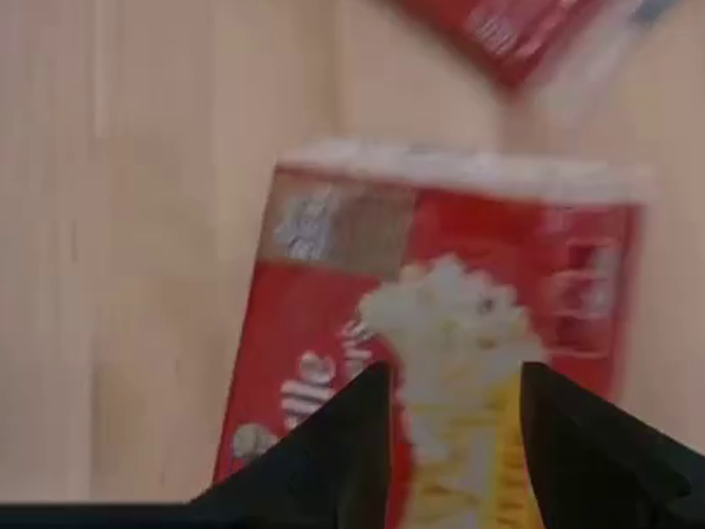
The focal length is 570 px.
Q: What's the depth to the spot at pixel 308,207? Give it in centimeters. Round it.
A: ~17 cm
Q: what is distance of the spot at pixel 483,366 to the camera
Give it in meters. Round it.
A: ~0.14 m
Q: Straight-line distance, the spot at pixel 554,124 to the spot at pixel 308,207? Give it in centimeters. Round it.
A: ~8 cm
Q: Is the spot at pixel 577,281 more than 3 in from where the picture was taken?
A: yes
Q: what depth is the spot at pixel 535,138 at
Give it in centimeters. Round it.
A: ~17 cm
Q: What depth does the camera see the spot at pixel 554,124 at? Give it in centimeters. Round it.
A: ~16 cm
